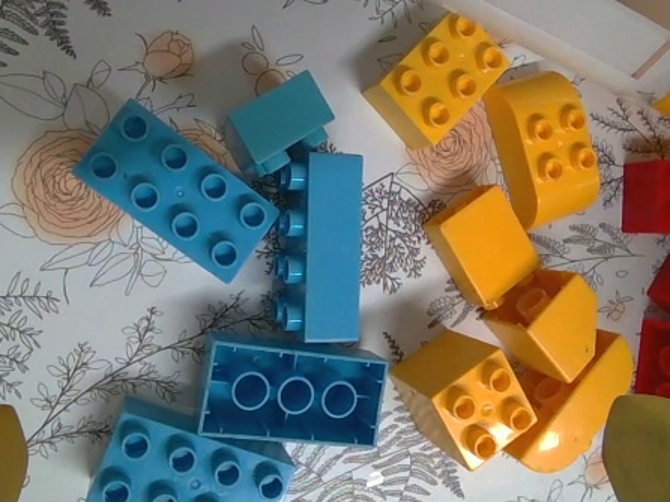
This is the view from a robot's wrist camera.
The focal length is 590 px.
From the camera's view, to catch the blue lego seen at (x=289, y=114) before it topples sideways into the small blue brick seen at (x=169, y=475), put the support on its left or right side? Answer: Left.
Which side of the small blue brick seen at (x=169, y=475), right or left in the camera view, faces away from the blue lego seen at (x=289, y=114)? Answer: Left.
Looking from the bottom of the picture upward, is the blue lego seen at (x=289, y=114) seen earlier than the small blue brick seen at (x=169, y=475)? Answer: No.
